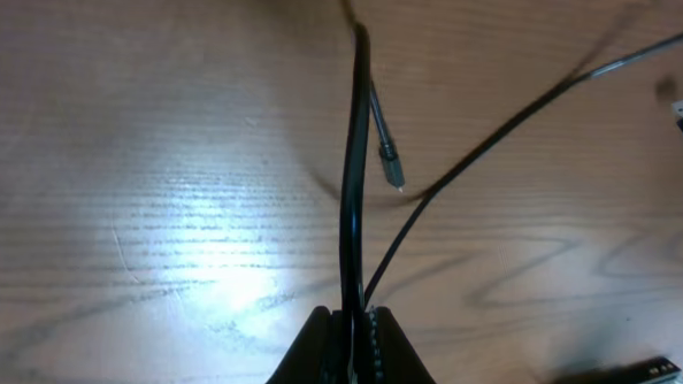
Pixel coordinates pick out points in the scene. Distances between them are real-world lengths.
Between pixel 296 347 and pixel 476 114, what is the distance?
0.644 feet

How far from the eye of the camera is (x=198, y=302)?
0.718 ft

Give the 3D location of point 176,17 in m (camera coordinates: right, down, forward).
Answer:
(-0.069, -0.073, 0.159)

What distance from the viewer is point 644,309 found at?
0.403 meters

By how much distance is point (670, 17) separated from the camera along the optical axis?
0.244 metres

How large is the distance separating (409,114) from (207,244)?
134 millimetres

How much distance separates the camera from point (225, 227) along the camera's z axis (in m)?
0.205

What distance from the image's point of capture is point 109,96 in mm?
163

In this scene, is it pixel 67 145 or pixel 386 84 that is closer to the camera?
pixel 67 145

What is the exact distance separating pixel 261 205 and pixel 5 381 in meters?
0.163

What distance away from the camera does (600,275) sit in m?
0.345

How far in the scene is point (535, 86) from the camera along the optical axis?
232 millimetres

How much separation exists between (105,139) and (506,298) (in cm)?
30.6

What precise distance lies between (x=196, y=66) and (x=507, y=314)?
30.9 centimetres

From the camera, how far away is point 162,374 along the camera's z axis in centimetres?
23.1

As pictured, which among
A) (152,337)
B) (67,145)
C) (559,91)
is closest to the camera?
(67,145)

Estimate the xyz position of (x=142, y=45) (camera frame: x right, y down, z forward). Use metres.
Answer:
(-0.084, -0.062, 0.159)

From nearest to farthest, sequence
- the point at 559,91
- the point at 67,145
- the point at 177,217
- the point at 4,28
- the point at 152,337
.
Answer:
the point at 4,28, the point at 67,145, the point at 177,217, the point at 152,337, the point at 559,91

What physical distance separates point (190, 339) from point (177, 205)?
3.59 inches

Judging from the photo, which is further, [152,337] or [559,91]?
[559,91]

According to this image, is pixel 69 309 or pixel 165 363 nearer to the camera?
pixel 69 309

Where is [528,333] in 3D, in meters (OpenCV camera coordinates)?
(0.178, 0.135, 0.347)

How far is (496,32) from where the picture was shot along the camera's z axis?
20.8 cm
